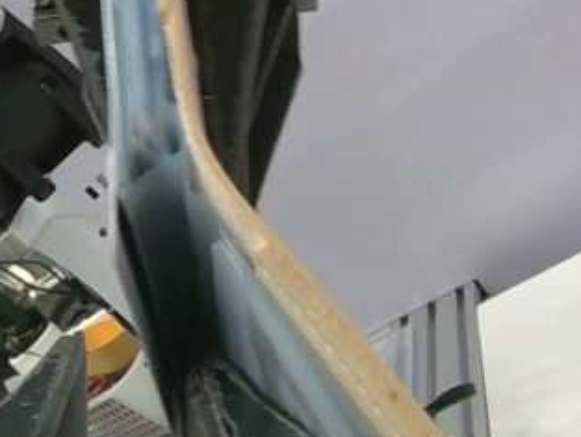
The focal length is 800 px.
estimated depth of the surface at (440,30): 686 millimetres
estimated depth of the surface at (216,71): 171 millimetres
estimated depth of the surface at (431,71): 702 millimetres
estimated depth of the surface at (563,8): 667 millimetres
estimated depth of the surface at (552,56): 684 millimetres
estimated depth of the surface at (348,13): 689 millimetres
